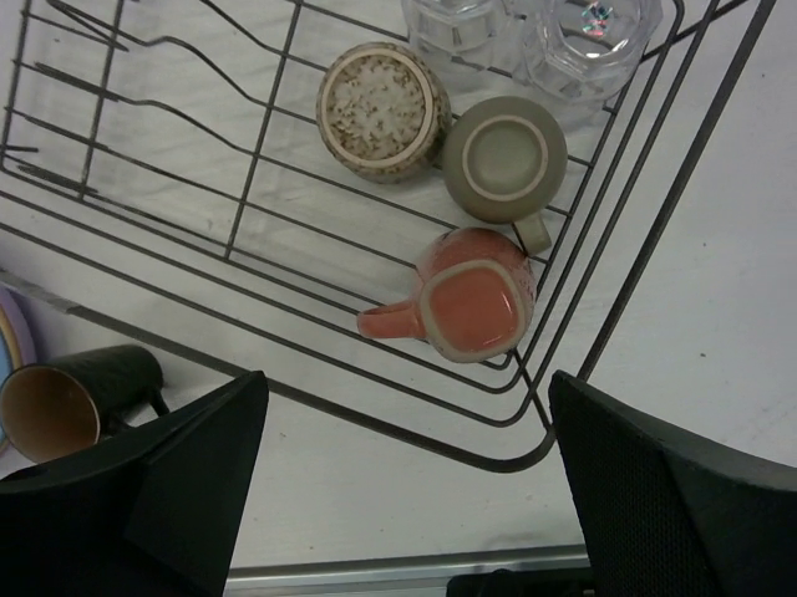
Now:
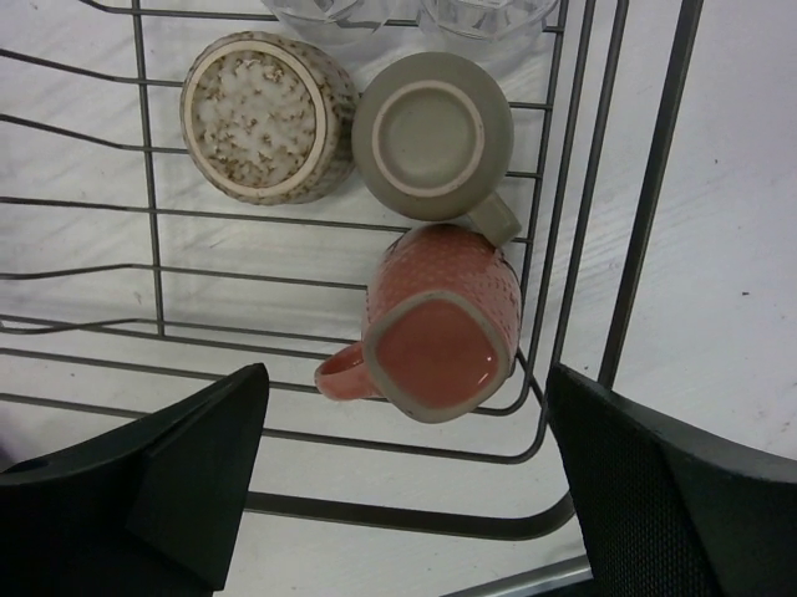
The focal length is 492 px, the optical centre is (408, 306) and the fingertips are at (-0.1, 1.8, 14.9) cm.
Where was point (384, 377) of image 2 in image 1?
[429, 317]
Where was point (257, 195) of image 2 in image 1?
[359, 164]
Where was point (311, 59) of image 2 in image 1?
[433, 77]
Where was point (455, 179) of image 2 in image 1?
[516, 192]
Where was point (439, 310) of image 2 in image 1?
[486, 277]
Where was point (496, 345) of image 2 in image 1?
[520, 314]
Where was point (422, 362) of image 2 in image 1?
[461, 312]
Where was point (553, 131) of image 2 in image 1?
[590, 183]
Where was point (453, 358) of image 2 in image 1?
[485, 316]
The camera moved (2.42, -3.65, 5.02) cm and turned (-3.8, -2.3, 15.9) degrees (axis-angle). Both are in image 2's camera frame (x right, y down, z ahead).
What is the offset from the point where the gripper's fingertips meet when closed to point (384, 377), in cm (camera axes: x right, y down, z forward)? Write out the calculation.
Match in image 1: (429, 317)
Lens distortion: small
Corrected for the turn = (429, 317) rotated by (3.8, 2.3, -15.9) degrees = (446, 276)
Disparity in y = 276 - 377 = -101 px
Pixels from centre = 276 - 306 = -30 px
Depth = (focal length · move down - pixels from centre · move ahead) / disparity = (492 · (-3.65) - (-30) · 5.02) / (-101) = (-1795.8 - (-150.6)) / (-101) = -1645.2 / (-101) = 16.3 cm
Right of the camera = (x - centre x) · depth / focal length = (384 - 408) · 16.3 / 492 = -0.8 cm
Down from the camera = (y - centre y) · depth / focal length = (377 - 306) · 16.3 / 492 = 2.4 cm
From the fingertips = (right, down, depth) - fingertips = (-0.8, 2.4, 16.3) - (-0.1, 1.8, 14.9) = (-0.7, 0.6, 1.4) cm
Is that point where the fingertips would close? maybe
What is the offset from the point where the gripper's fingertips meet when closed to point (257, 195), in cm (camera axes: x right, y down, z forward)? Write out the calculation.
Match in image 1: (359, 164)
Lens distortion: small
Corrected for the turn = (359, 164) rotated by (3.8, 2.3, -15.9) degrees = (336, 146)
Disparity in x = 336 - 257 = 79 px
Pixels from centre = 336 - 408 = -72 px
Depth = (focal length · move right - pixels from centre · move ahead) / disparity = (492 · 2.42 - (-72) · 5.02) / 79 = (1190.64 - (-361.44)) / 79 = 1552.08 / 79 = 19.6 cm
Right of the camera = (x - centre x) · depth / focal length = (257 - 408) · 19.6 / 492 = -6.0 cm
Down from the camera = (y - centre y) · depth / focal length = (195 - 306) · 19.6 / 492 = -4.4 cm
From the fingertips = (right, down, depth) - fingertips = (-6.0, -4.4, 19.6) - (-0.1, 1.8, 14.9) = (-5.9, -6.2, 4.7) cm
Is that point where the fingertips would close? no
